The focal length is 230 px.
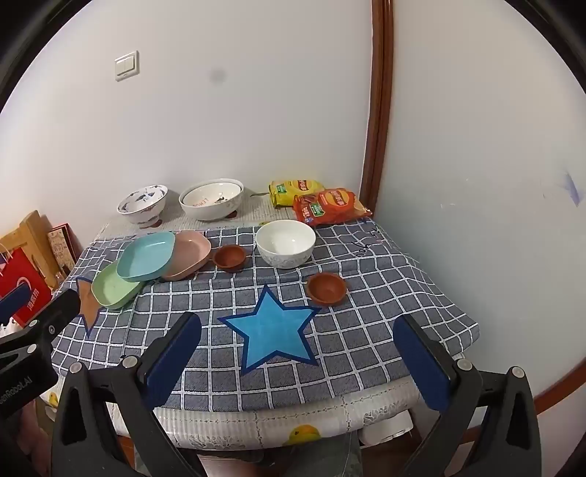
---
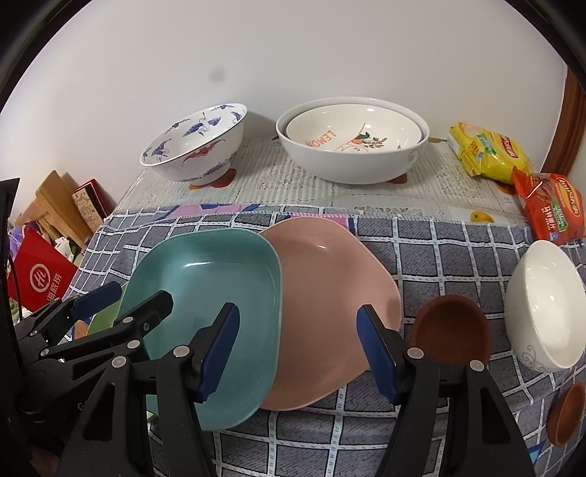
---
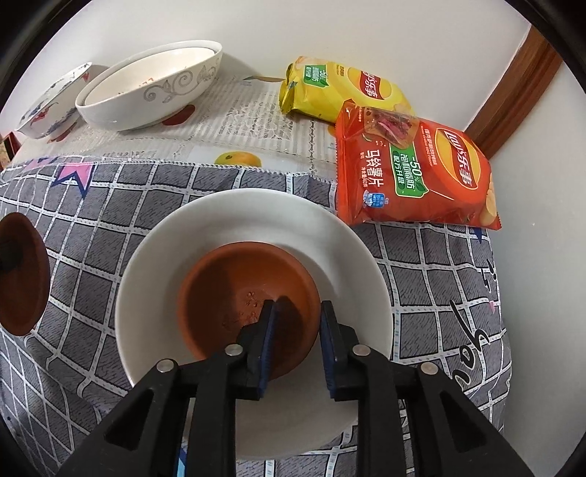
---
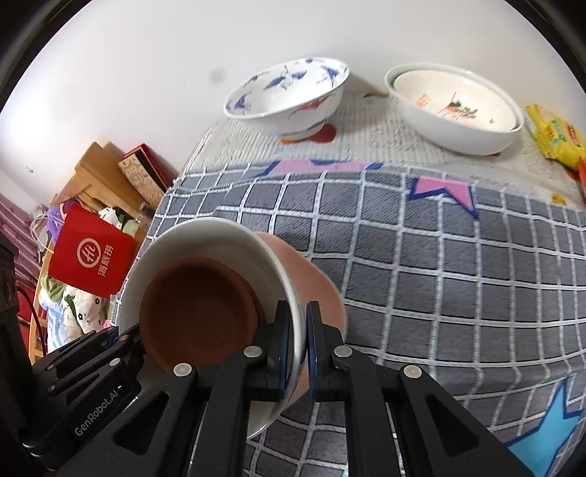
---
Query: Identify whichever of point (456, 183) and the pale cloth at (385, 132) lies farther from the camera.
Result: The pale cloth at (385, 132).
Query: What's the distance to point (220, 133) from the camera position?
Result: 0.374 meters.
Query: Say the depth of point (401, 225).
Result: 0.198 meters.
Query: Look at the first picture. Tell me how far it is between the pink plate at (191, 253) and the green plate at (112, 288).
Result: 0.220 meters.
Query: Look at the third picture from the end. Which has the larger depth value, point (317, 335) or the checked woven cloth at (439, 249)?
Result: The checked woven cloth at (439, 249).
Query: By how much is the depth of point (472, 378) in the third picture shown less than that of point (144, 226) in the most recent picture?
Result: 0.453 meters.
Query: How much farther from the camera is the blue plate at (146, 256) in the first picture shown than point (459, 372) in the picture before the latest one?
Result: 0.308 meters.
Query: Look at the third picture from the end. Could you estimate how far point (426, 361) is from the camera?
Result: 0.065 meters.
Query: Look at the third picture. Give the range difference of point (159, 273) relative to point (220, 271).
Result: -0.022 meters.
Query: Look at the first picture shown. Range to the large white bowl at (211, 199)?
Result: 0.678 meters.
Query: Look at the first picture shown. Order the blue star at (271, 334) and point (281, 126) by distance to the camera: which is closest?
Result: The blue star at (271, 334).
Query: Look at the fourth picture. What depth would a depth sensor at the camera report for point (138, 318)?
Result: 0.121 meters.
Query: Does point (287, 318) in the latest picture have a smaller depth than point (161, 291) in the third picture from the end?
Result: Yes.
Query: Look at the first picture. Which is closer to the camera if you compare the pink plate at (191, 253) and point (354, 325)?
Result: Point (354, 325).
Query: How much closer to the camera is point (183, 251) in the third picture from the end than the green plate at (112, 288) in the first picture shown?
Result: 0.213 meters.
